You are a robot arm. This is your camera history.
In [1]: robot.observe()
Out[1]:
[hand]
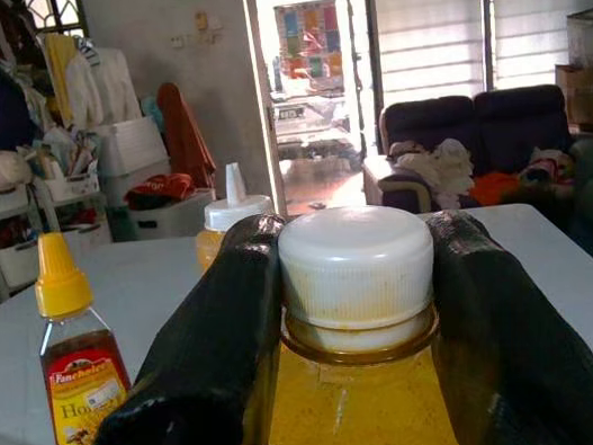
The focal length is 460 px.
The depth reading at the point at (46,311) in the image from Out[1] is 11 inches.
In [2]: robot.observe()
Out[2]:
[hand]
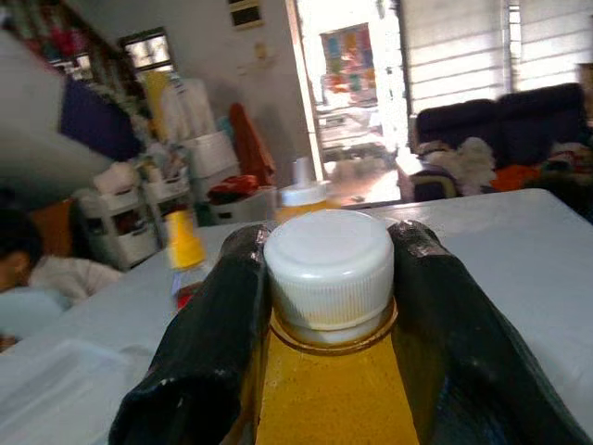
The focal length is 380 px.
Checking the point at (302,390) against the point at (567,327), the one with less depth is the point at (302,390).
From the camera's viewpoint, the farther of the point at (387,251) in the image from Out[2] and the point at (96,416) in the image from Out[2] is the point at (96,416) in the image from Out[2].
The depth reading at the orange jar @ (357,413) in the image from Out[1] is 3 inches.
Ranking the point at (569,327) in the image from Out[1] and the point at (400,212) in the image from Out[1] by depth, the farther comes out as the point at (400,212) in the image from Out[1].
